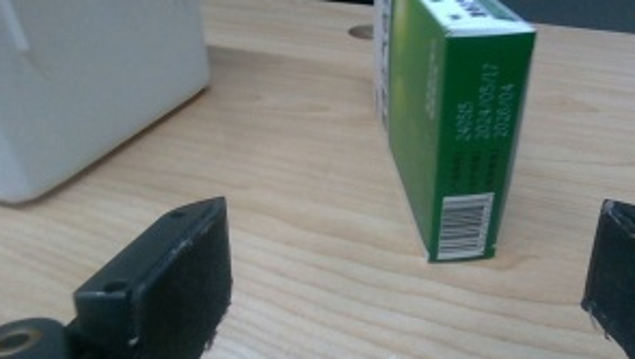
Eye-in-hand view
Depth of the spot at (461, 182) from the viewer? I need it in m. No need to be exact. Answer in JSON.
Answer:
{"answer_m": 0.16}
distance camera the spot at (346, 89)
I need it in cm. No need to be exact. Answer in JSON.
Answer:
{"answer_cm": 33}
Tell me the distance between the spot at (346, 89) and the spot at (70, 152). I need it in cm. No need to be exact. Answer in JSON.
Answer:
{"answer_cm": 17}
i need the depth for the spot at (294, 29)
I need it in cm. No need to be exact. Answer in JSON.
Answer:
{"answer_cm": 45}
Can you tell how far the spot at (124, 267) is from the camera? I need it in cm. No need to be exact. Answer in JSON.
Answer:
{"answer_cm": 7}
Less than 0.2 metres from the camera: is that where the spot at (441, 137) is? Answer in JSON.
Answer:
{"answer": true}
